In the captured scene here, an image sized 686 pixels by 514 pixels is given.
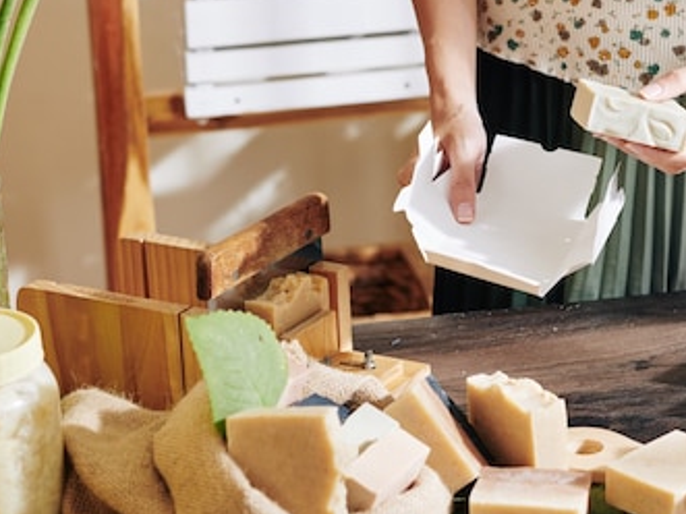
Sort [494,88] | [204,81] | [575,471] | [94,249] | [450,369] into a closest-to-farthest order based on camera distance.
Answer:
[575,471] < [450,369] < [494,88] < [204,81] < [94,249]

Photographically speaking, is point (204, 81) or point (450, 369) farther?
point (204, 81)

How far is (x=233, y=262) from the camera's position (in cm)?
141

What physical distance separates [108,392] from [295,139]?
6.99 ft

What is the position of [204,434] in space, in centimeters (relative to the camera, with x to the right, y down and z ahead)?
(-10, 12, 122)

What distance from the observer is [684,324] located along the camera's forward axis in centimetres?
166

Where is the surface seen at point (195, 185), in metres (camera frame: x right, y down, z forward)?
(-0.30, -0.15, 3.50)

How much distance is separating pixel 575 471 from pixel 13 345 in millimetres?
437

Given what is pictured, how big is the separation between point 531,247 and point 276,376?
0.44 metres

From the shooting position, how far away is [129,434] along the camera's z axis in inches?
51.4

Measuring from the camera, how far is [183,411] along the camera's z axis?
1.26 meters

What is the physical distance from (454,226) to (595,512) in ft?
1.32

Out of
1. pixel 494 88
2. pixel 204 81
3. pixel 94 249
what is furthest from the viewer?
pixel 94 249

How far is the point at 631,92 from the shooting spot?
1.72m

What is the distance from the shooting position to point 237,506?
3.87 ft

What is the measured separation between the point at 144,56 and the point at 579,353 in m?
1.93

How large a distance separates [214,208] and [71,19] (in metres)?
0.49

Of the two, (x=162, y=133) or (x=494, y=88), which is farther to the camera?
(x=162, y=133)

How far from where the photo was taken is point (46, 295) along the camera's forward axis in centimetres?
142

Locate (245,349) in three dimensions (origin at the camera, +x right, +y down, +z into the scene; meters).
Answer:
(-0.07, 0.07, 1.23)

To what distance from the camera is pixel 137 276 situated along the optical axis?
1478mm

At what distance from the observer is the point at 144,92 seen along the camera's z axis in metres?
3.28
